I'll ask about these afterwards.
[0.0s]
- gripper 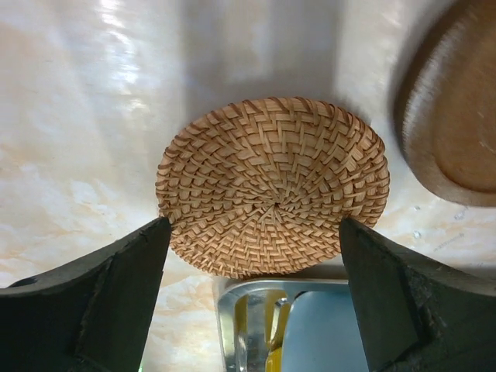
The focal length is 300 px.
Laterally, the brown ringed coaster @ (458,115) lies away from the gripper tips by 0.08 m to the right.
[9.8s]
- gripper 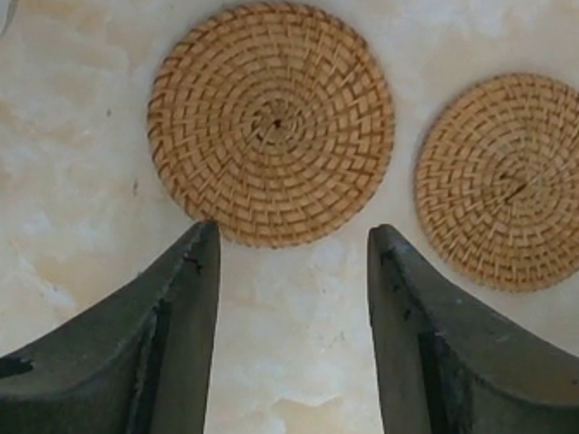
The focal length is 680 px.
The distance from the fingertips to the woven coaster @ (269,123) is 0.15 m.
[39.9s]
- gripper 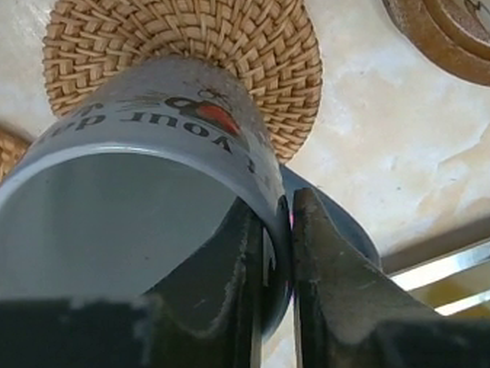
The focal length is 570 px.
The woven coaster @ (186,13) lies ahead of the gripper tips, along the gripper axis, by 0.07 m.
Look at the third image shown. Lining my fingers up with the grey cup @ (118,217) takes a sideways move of 0.05 m to the left.
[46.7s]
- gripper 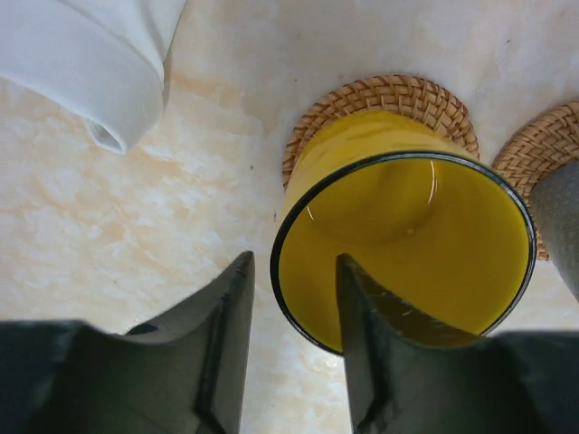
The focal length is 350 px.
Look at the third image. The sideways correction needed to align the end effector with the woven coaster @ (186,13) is 0.03 m to the left.
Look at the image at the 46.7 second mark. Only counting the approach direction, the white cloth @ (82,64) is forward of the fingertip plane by 0.06 m.
